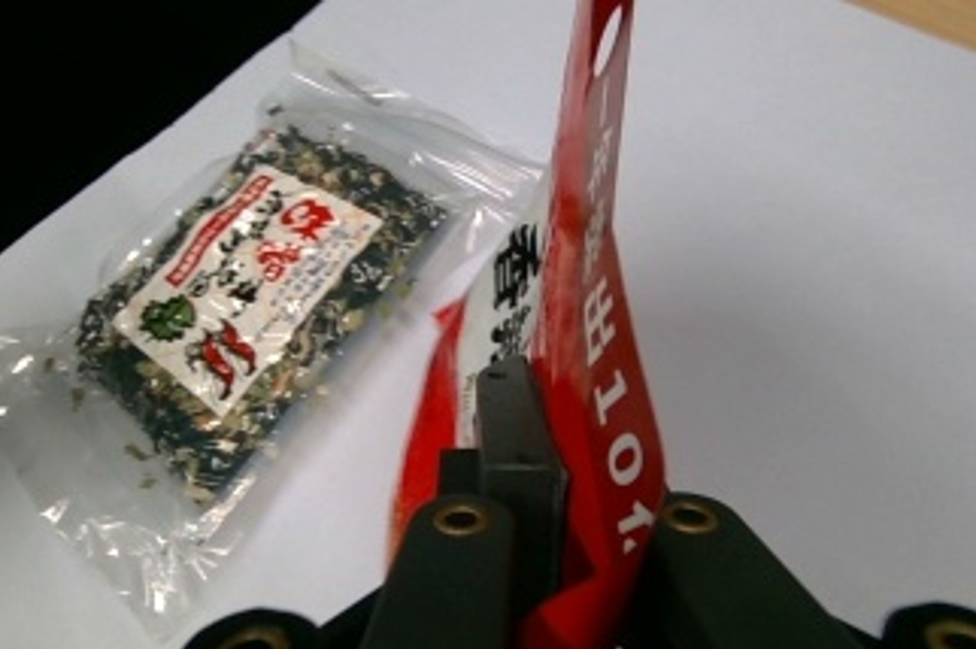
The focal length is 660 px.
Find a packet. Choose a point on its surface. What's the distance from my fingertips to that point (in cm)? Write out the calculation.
Where the fingertips would meet: at (533, 414), depth ~ 11.2 cm
Packet: at (143, 401), depth ~ 31.9 cm
Ahead = object depth - fingertip depth = 31.9 - 11.2 = 20.7 cm
Right of the fingertips ~ -17.2 cm
Down from the fingertips ~ 0.9 cm
Distance = sqrt(ahead**2 + right**2 + down**2) = sqrt(20.7**2 + (-17.2)**2 + 0.9**2) = 26.9 cm
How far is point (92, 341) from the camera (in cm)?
34.4
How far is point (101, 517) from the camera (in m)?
0.307
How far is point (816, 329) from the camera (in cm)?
24.7
